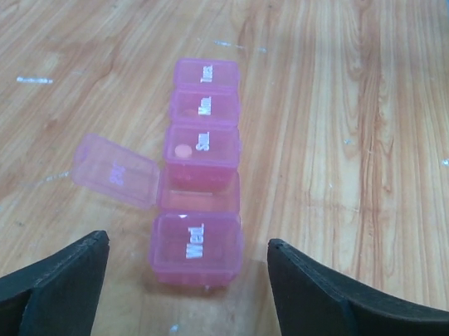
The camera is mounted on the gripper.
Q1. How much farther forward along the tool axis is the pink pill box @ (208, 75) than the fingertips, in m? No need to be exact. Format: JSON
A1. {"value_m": 0.11}

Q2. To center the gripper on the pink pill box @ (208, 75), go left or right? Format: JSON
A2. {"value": "right"}

